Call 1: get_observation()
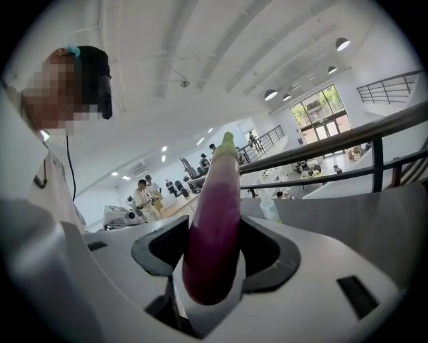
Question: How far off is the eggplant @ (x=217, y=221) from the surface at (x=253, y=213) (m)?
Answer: 0.69

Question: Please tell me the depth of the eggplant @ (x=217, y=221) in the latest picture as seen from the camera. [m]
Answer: 0.08

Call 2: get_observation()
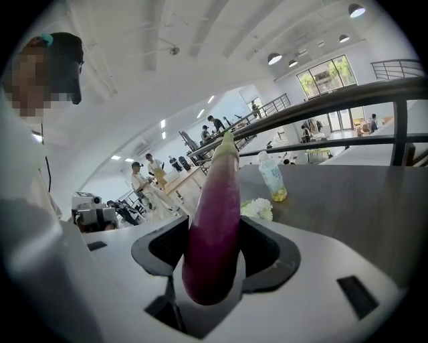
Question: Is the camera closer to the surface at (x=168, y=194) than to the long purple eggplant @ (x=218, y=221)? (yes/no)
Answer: no

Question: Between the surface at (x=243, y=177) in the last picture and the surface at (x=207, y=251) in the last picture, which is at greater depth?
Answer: surface at (x=243, y=177) in the last picture

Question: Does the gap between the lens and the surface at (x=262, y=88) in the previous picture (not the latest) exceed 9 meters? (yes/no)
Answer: no

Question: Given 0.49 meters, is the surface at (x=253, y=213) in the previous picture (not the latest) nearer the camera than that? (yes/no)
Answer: no

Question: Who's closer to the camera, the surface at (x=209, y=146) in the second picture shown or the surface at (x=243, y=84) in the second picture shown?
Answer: surface at (x=209, y=146) in the second picture shown

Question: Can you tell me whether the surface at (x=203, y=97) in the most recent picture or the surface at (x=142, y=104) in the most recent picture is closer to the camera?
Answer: surface at (x=142, y=104) in the most recent picture

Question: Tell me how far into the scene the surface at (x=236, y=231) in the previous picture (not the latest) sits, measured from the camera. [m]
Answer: 0.09

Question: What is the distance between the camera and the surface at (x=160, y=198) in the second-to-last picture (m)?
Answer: 2.59

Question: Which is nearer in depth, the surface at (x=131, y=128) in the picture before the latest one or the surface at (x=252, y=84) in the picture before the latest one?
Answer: surface at (x=131, y=128) in the picture before the latest one

